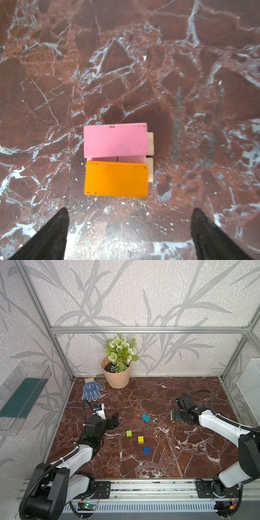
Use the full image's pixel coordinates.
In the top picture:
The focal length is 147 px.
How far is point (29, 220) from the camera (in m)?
0.17
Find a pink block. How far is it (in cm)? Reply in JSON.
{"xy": [116, 139], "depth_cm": 13.8}
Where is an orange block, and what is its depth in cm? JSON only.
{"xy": [116, 179], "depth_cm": 13.5}
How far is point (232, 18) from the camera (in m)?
0.20
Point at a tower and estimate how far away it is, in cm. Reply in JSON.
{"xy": [116, 160], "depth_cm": 15.1}
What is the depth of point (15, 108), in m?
0.19
